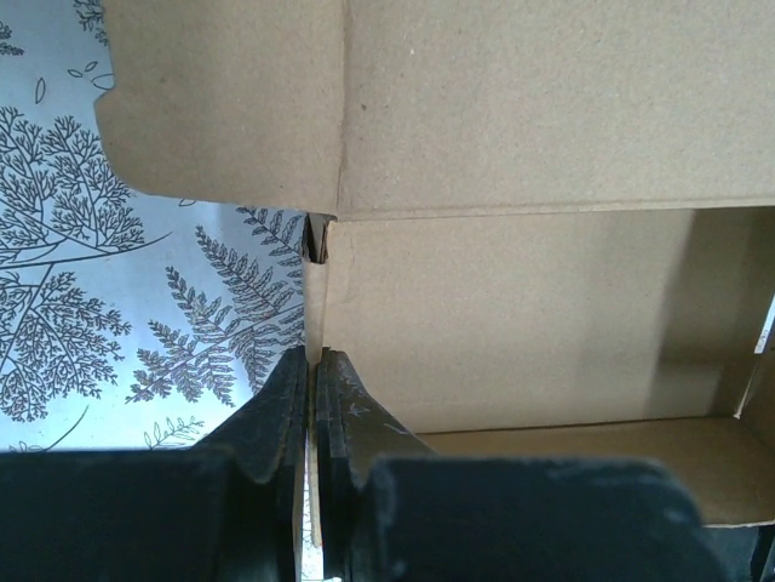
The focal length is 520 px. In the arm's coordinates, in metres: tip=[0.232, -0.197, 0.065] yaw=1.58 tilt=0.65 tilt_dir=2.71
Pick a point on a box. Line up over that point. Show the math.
Box: pixel (554, 160)
Spot straight below the gripper: (277, 304)
Error right in the image: about 0.039 m
Error up in the image: about 0.057 m
Image right, in the arm's axes = (cos(yaw), sin(yaw)) = (cos(1.58), sin(1.58)) = (-0.009, 1.000)
Image up, in the arm's axes = (-sin(yaw), cos(yaw)) = (-1.000, -0.009)
Move = error right * image right + error up * image up = 0.039 * (-0.009, 1.000) + 0.057 * (-1.000, -0.009) = (-0.057, 0.038) m
Target = tip + move = (0.232, -0.197) + (-0.057, 0.038) = (0.175, -0.159) m
Distance to move = sqrt((-0.057)^2 + 0.038^2) = 0.069 m
Already lined up (within 0.02 m)? 0.069 >= 0.02, so no
